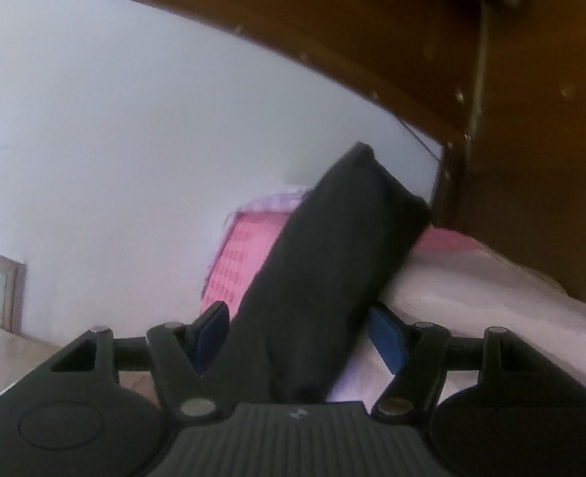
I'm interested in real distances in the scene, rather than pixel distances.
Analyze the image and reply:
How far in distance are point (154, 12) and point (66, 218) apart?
1.071 feet

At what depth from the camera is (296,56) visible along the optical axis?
474mm

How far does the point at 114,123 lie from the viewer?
408 millimetres

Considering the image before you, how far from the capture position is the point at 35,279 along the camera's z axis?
0.403m

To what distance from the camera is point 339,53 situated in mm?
497

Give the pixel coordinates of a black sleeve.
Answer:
(337,243)

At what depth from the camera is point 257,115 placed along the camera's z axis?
47.6 centimetres

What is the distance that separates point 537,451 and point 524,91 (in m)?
0.683

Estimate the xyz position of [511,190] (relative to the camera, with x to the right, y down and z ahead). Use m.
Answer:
(0.382, -0.083, 0.498)

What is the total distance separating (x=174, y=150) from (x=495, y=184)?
54.6 cm

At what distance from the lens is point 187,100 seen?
0.437m

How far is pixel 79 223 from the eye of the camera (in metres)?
0.417

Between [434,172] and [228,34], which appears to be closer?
[228,34]

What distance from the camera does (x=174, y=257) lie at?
1.569 feet

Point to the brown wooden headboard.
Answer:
[549, 131]

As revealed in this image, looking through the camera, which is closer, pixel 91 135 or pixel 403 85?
pixel 91 135

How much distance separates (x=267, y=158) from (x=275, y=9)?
246mm

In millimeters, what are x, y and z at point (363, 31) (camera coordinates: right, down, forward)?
(120, -363, 502)
